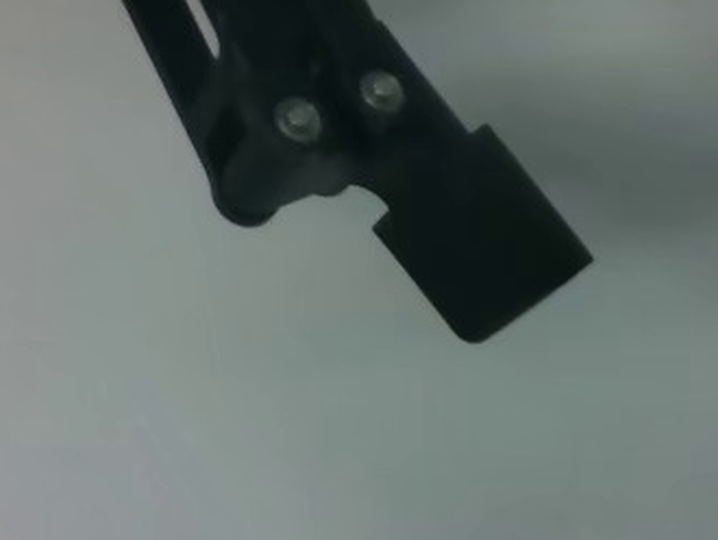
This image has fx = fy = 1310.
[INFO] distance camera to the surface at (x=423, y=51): 0.268 m
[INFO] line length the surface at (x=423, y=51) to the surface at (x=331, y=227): 0.045 m
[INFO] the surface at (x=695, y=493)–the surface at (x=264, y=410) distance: 0.075 m
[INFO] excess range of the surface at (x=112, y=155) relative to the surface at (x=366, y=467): 0.037 m
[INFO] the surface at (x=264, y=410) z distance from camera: 0.230 m
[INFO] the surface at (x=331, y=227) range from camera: 0.248 m
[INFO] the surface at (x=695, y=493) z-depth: 0.216 m
